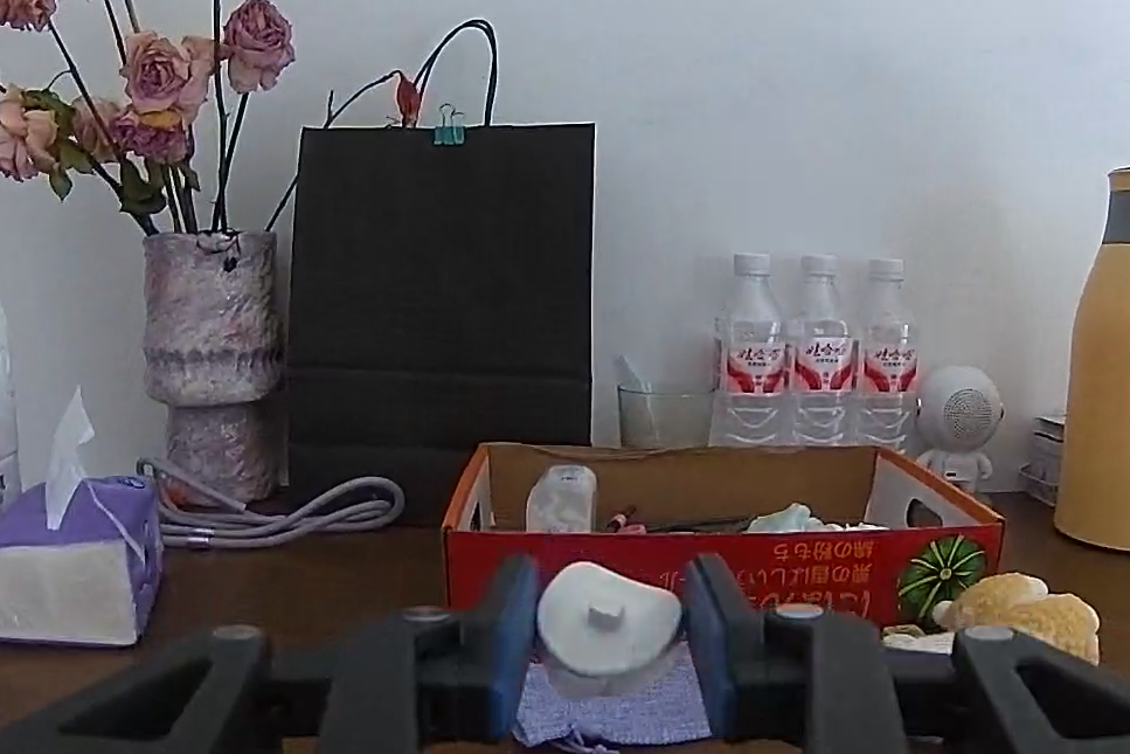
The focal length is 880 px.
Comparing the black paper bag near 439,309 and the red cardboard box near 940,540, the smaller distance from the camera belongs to the red cardboard box.
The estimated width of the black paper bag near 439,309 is 25 cm.
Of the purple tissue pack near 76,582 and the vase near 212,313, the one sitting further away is the vase.
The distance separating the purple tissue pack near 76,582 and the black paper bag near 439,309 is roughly 37 cm.
